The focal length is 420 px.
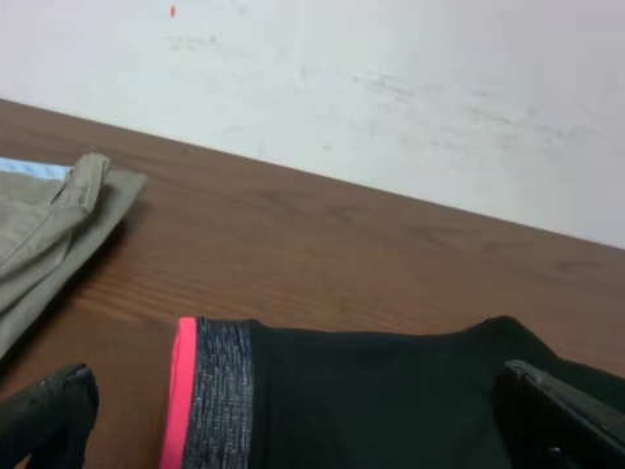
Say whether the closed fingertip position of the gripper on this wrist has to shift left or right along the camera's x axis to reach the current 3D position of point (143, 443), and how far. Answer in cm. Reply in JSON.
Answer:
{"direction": "left", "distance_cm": 9.3}

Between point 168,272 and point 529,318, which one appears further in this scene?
point 529,318

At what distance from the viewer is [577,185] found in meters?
0.609

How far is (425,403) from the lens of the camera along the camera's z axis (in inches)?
11.95

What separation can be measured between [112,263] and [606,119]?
2.029 feet

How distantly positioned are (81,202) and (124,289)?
0.256ft

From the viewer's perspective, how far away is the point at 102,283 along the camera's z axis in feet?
1.101

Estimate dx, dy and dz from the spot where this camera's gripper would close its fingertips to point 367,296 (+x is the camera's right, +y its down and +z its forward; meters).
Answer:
(0.057, 0.025, 0.314)

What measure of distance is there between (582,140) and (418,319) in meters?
0.380

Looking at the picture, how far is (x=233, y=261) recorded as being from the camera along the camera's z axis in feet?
1.322

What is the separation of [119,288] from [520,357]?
0.349 m

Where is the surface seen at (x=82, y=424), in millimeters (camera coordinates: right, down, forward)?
(-48, 40, 86)

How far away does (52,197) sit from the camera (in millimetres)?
301

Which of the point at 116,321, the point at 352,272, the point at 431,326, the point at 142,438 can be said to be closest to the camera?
the point at 142,438

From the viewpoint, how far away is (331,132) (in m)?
0.587

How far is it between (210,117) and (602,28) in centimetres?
50.0

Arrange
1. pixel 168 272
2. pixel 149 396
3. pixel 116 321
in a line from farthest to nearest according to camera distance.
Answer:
pixel 168 272 > pixel 116 321 > pixel 149 396

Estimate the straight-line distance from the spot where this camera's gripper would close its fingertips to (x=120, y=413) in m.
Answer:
0.205

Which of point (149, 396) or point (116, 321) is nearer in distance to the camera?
point (149, 396)

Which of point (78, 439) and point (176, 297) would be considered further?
point (176, 297)

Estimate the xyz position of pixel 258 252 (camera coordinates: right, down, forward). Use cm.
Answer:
(-5.5, 1.8, 42.5)

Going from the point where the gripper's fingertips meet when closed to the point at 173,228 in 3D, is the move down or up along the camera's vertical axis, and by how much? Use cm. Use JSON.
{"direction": "up", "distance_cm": 4.0}

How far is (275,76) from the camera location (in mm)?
554

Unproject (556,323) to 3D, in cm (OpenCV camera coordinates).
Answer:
(25.5, 9.3, 44.8)

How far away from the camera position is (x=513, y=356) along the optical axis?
37.9 centimetres

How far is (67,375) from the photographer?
0.081 meters

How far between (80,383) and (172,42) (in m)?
0.550
